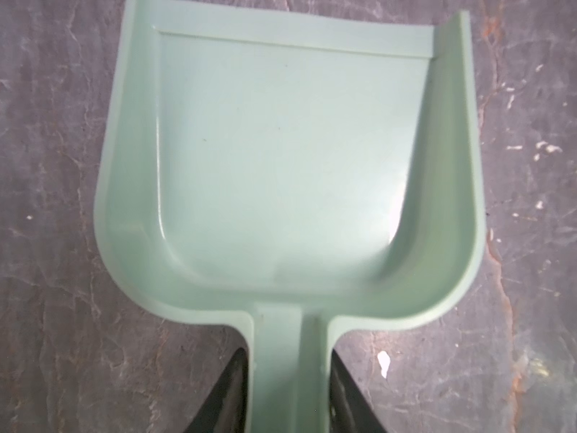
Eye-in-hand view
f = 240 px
Gripper needs to face the mint-green plastic dustpan at (289,215). What's the shift across and up/down? (Unit: centimeters) Count right and up as positive. -> (0.3, 3.9)
Report the depth value at the mint-green plastic dustpan at (289,215). (Unit: centimeters) -> 11.1
